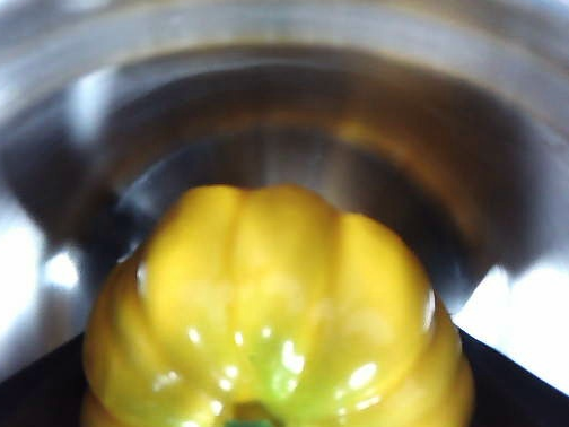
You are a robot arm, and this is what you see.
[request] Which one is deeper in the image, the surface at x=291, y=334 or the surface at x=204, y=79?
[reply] The surface at x=204, y=79.
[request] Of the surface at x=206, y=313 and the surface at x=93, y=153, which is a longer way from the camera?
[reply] The surface at x=93, y=153.
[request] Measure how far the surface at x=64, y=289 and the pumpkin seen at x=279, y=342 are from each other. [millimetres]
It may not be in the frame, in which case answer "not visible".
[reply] 87 millimetres.
